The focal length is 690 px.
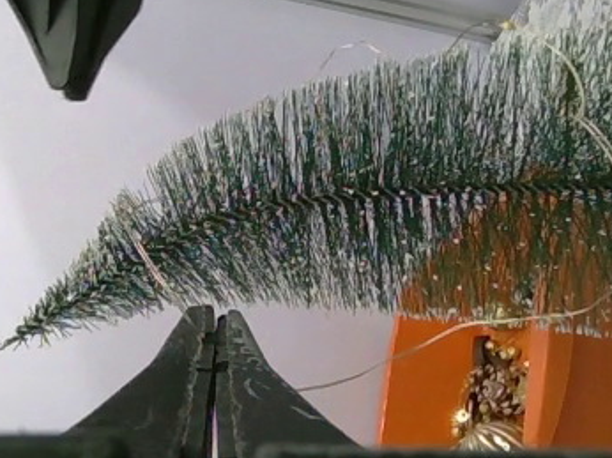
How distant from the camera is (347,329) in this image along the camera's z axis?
2.854 ft

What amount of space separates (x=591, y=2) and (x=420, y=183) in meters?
0.609

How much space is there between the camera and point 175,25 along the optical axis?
1001 mm

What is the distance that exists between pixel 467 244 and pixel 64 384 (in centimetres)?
63.3

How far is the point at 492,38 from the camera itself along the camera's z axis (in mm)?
1081

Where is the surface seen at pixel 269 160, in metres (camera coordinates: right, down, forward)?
(-0.015, -0.027, 0.273)

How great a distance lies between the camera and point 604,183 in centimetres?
26.0

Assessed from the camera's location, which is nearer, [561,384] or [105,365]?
[561,384]

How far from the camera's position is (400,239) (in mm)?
269

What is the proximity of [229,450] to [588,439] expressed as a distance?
0.439 meters

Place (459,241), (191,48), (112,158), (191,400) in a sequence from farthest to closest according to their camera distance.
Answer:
(191,48) > (112,158) > (459,241) > (191,400)

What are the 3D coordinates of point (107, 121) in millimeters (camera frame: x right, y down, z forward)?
(-273, -148, 924)

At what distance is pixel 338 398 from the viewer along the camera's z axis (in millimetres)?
832

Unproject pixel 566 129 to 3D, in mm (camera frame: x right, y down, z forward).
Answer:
(94, -36, 263)

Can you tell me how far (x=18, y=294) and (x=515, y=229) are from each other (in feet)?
2.287

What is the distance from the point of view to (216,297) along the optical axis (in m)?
0.277

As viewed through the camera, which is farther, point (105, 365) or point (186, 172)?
point (105, 365)

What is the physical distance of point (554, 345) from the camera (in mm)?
449

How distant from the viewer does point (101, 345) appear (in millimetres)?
800

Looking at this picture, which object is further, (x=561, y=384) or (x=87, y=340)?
(x=87, y=340)

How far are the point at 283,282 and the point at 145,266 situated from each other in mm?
55

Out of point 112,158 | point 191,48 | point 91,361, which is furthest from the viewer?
point 191,48

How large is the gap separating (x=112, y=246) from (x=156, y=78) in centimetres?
73.8
